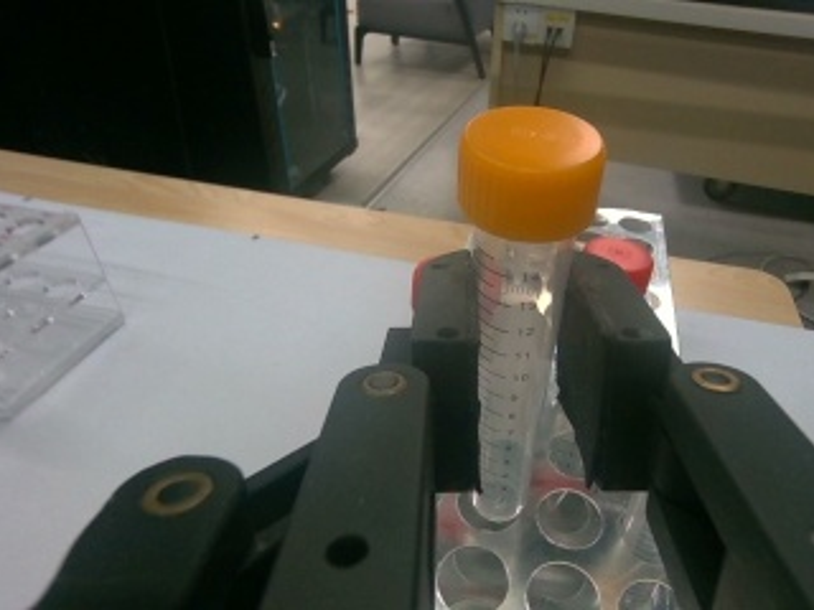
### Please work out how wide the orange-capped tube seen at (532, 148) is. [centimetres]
The real-world width of the orange-capped tube seen at (532, 148) is close to 2.0 cm.

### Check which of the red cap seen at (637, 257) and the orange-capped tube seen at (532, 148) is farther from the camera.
When the red cap seen at (637, 257) and the orange-capped tube seen at (532, 148) are compared by camera distance, the farther is the red cap.

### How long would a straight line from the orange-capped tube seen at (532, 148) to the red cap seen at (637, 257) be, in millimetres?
From the orange-capped tube seen at (532, 148) to the red cap seen at (637, 257) it is 93 mm.

